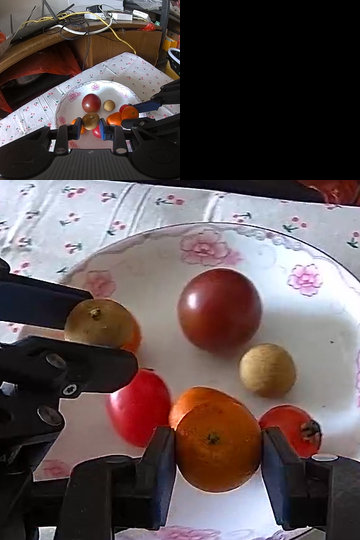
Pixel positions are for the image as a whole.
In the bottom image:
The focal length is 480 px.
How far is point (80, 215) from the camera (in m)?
0.325
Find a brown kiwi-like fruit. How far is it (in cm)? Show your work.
Position in the image: (96, 323)
Opposite edges: (69, 315), (139, 330)
Span in the image = sqrt((139 - 69)**2 + (330 - 315)**2) = 72 px
Physical span ~ 2.8 cm
Depth = focal length * physical span / span in the image = 480 * 2.8 / 72 = 18.7 cm
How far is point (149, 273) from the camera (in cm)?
26.7
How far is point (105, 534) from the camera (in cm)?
6.9
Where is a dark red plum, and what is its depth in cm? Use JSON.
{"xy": [219, 310], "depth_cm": 22.3}
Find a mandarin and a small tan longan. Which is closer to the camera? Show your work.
Mandarin: pixel (219, 445), depth ~ 13.8 cm
Small tan longan: pixel (267, 371), depth ~ 21.4 cm
Depths: 13.8 < 21.4
Closer to the camera: mandarin
